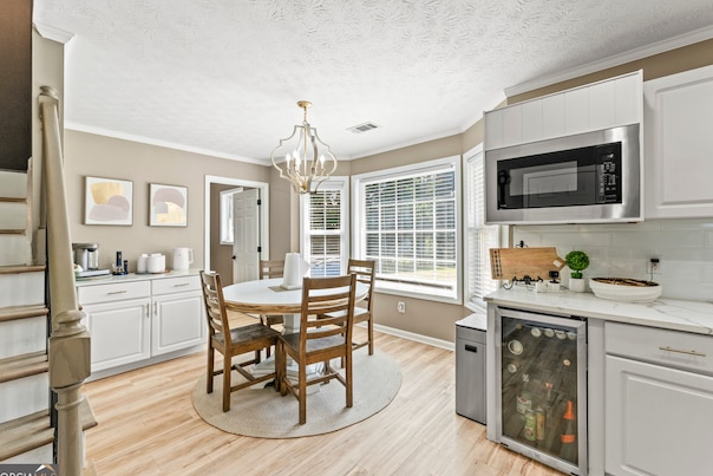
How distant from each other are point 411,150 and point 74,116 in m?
3.47

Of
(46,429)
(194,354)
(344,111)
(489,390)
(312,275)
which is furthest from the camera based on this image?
(312,275)

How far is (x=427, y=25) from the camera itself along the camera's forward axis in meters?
1.76

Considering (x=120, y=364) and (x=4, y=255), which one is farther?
(x=120, y=364)

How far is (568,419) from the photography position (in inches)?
69.1

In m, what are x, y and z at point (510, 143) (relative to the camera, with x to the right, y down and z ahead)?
(1.06, -0.65, 2.18)

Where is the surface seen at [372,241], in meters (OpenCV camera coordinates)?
(0.23, 0.05, 4.46)

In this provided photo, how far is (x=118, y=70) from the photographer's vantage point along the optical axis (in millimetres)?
2248

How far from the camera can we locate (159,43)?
1.94m

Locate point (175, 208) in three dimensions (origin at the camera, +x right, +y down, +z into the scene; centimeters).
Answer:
(-222, -36, 396)

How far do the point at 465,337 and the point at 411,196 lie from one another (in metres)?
2.11

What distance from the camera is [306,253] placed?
471 centimetres

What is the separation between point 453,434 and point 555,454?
0.58 m

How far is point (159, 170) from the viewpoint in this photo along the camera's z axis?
3855mm

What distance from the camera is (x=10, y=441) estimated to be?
115 cm

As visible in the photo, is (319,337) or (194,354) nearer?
(319,337)

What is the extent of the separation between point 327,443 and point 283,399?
25.9 inches

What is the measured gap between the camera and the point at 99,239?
3418mm

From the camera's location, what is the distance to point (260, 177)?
194 inches

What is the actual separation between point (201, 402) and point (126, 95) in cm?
254

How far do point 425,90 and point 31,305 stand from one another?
276 centimetres

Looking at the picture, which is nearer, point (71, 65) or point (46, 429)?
point (46, 429)

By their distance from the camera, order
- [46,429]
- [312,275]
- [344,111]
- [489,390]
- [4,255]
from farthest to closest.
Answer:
[312,275]
[344,111]
[489,390]
[4,255]
[46,429]
